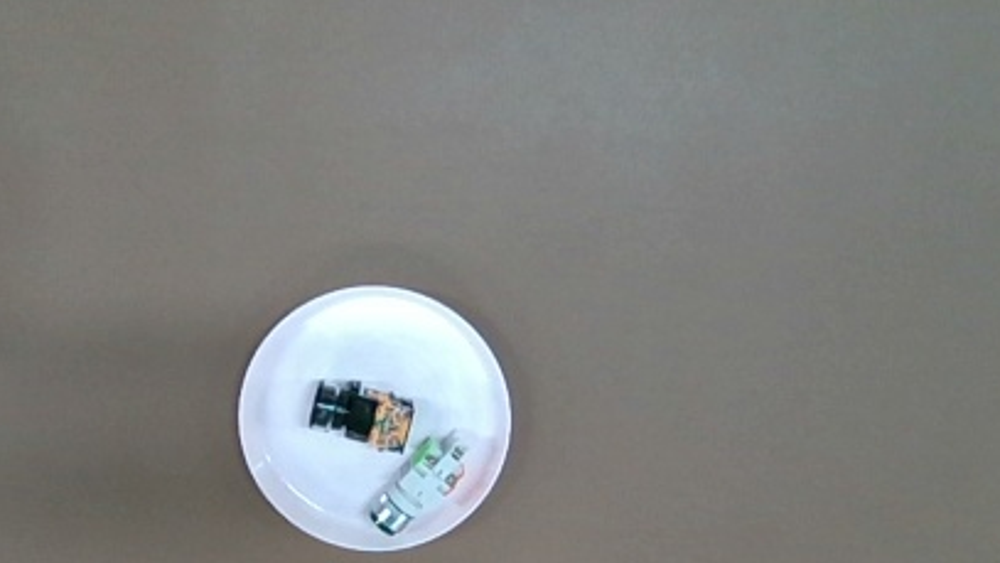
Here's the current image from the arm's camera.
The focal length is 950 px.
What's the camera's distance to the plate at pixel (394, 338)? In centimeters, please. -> 64.3 cm.
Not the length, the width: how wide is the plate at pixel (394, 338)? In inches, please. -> 7.2 in.
